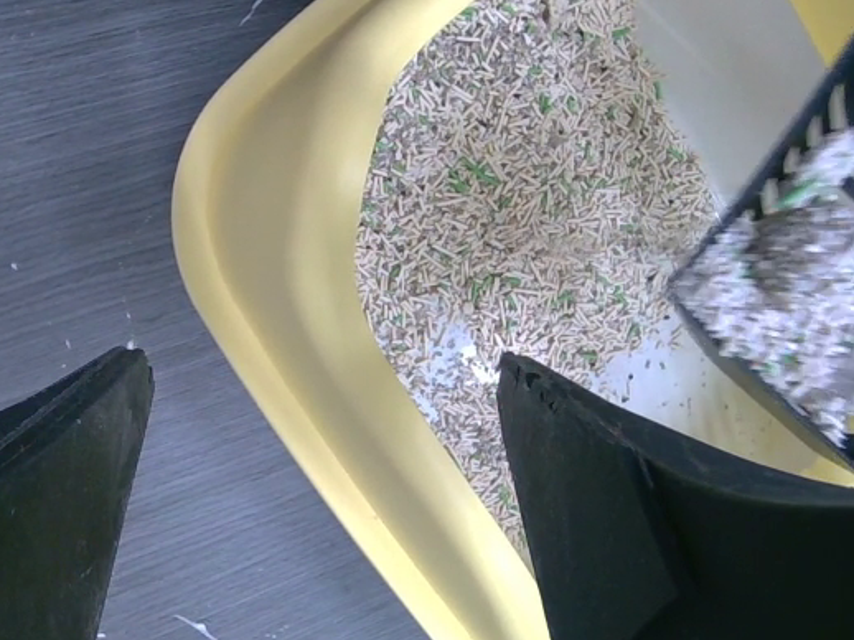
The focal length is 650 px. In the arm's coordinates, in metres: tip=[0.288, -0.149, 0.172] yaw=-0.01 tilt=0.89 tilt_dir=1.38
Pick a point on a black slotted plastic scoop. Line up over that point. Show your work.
Black slotted plastic scoop: pixel (836, 103)
Spot straight below the gripper: (251, 324)
Offset right in the picture ≈ 0.142 m
Offset up in the picture ≈ 0.069 m
Picture right, in the arm's axes = (cos(yaw), sin(yaw)) = (cos(-0.01), sin(-0.01)) = (1.000, -0.010)
Picture up, in the arm's axes = (-sin(yaw), cos(yaw)) = (0.010, 1.000)
Move = offset right × picture right + offset up × picture up = 0.142 × (1.000, -0.010) + 0.069 × (0.010, 1.000) = (0.143, 0.068) m
Target = tip + move = (0.288, -0.149) + (0.143, 0.068) = (0.431, -0.081) m
Length of the move = √(0.143² + 0.068²) = 0.158 m
Lined up before the move (within 0.02 m)? 0.158 ≥ 0.02, so no
